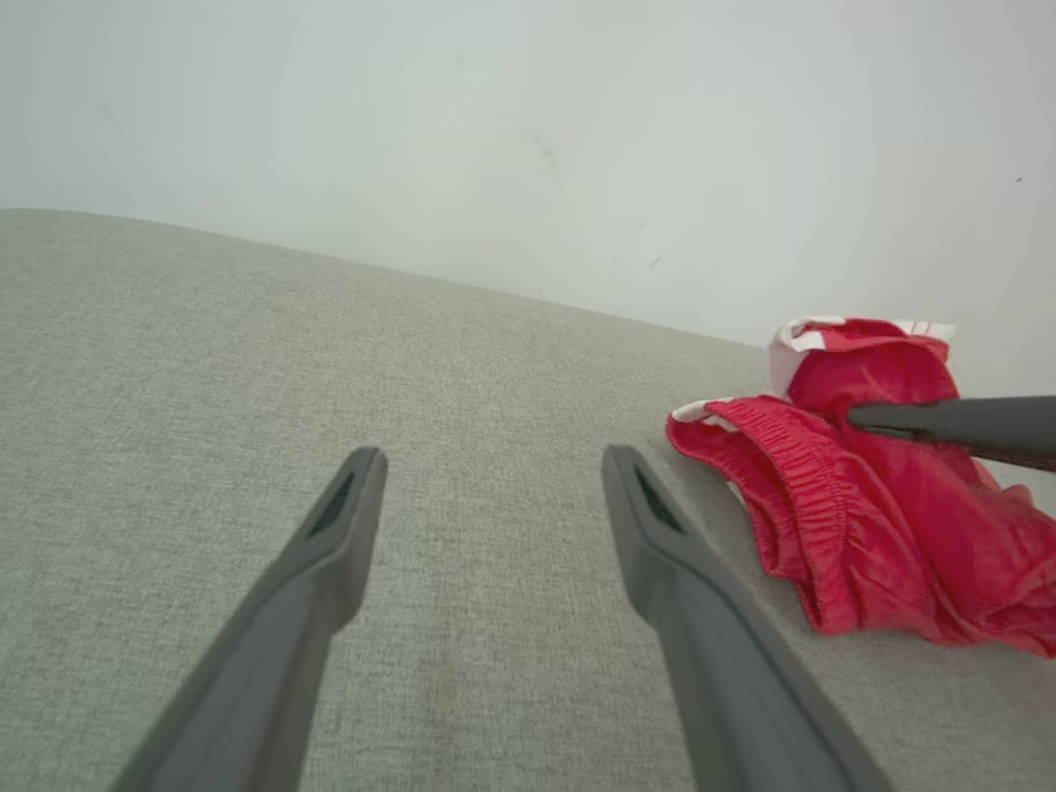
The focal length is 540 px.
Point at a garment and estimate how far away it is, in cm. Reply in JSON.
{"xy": [889, 516], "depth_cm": 19.1}
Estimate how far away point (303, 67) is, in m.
0.486
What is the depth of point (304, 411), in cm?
23.5
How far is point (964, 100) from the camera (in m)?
0.530
